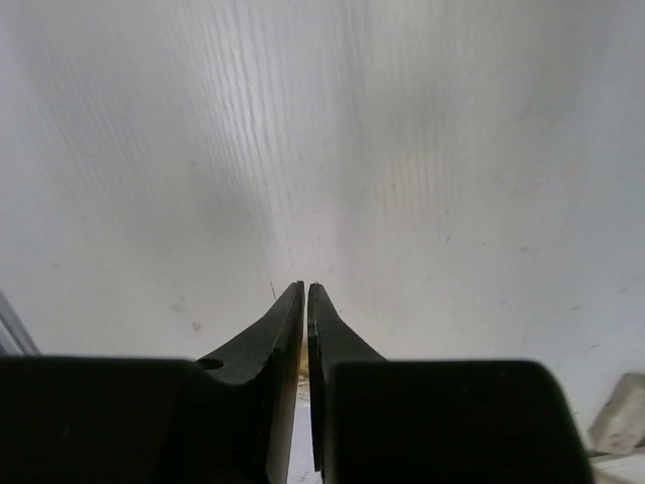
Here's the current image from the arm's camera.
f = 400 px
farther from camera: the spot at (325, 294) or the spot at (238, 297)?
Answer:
spot at (238, 297)
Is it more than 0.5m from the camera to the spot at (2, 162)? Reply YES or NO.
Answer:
NO.
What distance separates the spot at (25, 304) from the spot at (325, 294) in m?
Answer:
0.208
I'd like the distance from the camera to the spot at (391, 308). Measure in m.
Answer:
0.219
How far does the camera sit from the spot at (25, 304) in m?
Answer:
0.233
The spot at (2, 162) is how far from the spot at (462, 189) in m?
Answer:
0.225
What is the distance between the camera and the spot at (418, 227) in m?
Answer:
0.196
